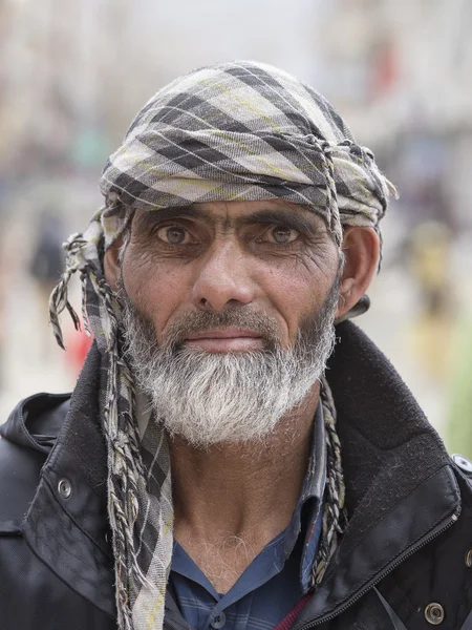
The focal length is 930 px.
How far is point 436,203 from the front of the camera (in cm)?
3978

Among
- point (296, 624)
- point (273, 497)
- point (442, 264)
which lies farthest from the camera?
point (442, 264)

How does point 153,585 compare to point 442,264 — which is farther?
point 442,264

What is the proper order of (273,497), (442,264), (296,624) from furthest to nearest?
(442,264), (273,497), (296,624)

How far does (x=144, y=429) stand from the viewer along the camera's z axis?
2314 millimetres

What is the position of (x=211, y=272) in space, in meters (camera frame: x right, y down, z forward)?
(-0.06, -0.10, 2.14)

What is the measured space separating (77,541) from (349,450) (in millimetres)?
770

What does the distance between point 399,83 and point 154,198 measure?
149ft

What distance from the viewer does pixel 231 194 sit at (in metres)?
2.14

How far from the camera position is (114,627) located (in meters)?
2.03

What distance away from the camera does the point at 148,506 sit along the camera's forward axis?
2215 mm

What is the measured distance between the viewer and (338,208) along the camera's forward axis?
2268 millimetres

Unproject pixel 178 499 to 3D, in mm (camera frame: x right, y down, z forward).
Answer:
(-146, 470, 2375)

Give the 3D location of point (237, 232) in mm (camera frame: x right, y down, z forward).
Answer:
(4, -195, 2205)

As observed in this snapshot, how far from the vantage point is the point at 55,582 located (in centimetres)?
200

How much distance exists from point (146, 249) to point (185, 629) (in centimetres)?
90

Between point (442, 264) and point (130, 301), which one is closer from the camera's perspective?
point (130, 301)

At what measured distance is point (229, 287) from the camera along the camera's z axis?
212 cm

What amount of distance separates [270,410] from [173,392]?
0.24 metres

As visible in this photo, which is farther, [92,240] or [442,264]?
[442,264]

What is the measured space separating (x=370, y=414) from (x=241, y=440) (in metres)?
0.38

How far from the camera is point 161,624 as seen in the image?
6.62ft

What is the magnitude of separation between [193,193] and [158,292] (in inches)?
10.2
